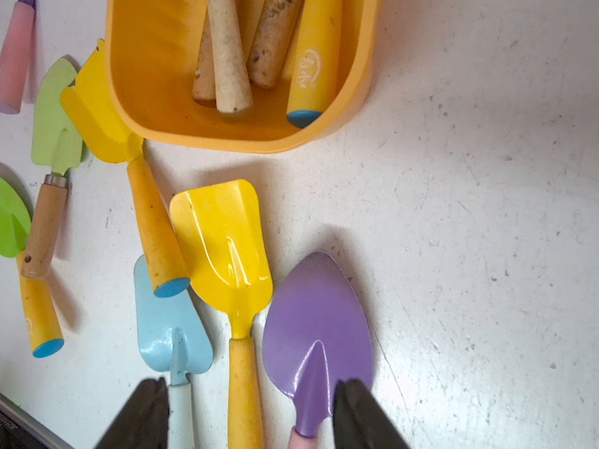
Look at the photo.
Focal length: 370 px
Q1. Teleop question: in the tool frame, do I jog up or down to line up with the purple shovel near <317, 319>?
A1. Down

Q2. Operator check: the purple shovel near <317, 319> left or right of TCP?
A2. Right

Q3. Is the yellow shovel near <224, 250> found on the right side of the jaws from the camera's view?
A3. No

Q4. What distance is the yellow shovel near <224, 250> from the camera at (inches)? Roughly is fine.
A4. Roughly 10 inches

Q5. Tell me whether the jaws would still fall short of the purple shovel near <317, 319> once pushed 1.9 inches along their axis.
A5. Yes

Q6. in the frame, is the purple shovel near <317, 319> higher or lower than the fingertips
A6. Higher

